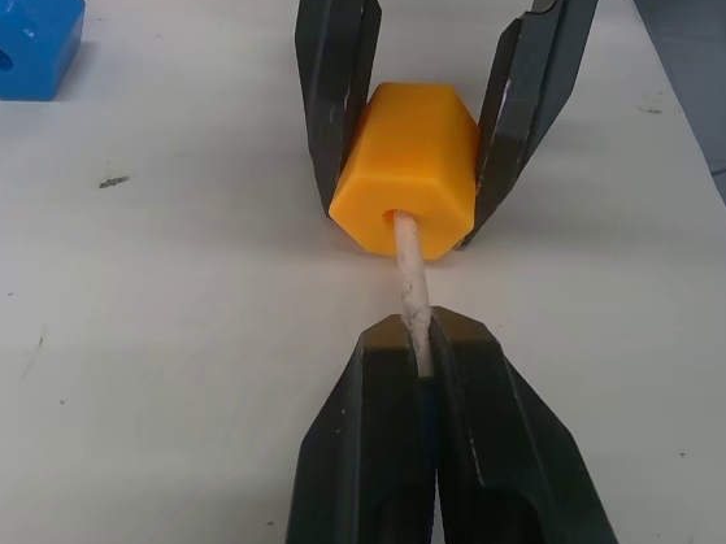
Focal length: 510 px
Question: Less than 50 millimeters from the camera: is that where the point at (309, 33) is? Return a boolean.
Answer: false

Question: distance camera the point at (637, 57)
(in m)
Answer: 0.169 meters

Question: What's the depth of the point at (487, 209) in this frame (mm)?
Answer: 111 millimeters

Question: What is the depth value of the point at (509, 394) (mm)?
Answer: 68 millimeters

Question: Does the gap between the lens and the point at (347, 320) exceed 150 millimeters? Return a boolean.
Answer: false

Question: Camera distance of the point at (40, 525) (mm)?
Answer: 93 millimeters

